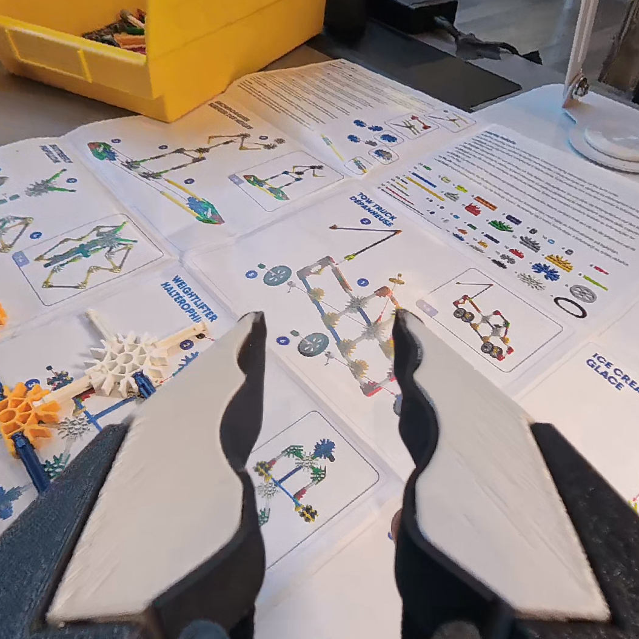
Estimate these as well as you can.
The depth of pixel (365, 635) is 16 centimeters.
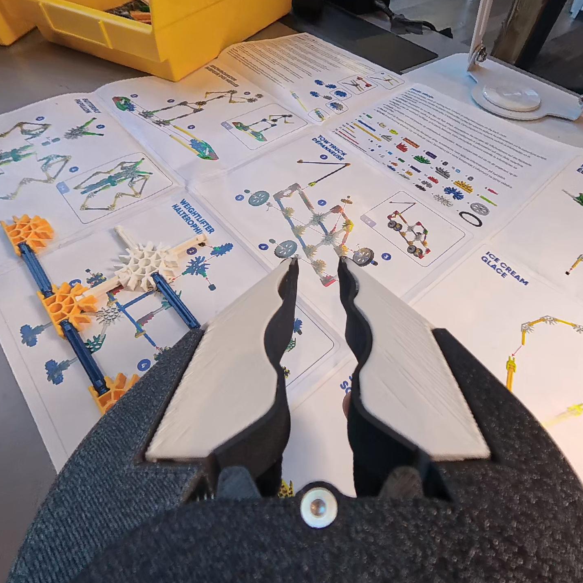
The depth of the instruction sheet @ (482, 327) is 19 centimeters.
